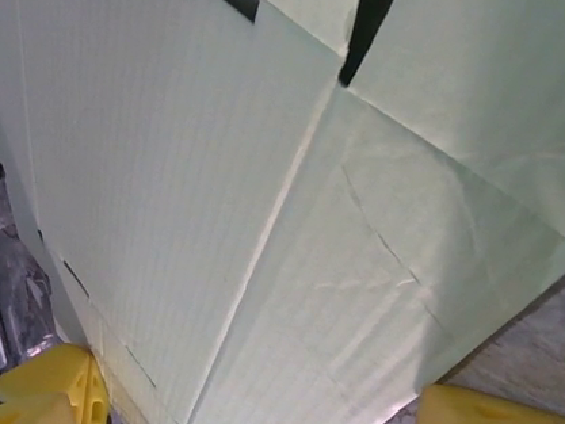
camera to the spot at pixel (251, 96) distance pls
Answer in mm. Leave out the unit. 96
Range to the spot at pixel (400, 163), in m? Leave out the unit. 0.080
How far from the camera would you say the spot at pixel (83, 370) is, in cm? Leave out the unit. 22.2
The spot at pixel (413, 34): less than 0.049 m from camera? no
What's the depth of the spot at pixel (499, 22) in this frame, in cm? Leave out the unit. 6.4
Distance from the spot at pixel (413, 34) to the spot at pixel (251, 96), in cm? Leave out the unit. 3.4
